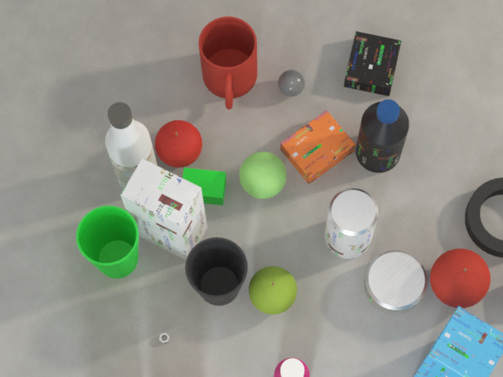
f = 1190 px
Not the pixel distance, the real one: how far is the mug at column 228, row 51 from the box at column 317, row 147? roughly 0.2 m
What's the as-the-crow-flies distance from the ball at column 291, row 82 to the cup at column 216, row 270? roughly 0.3 m
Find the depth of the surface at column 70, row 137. roughly 1.7 m
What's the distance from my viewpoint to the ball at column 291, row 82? roughly 1.7 m
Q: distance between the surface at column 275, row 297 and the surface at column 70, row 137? roughly 0.4 m
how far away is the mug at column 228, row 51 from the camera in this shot roughly 1.8 m
